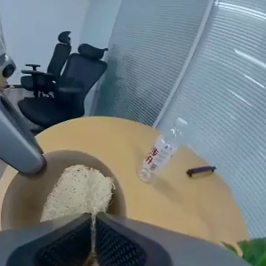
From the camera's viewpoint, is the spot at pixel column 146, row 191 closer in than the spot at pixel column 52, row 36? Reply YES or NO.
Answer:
YES
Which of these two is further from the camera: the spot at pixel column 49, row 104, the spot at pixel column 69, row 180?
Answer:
The spot at pixel column 49, row 104
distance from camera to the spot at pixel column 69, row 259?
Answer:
5.8 cm
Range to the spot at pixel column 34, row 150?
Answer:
9.5 cm
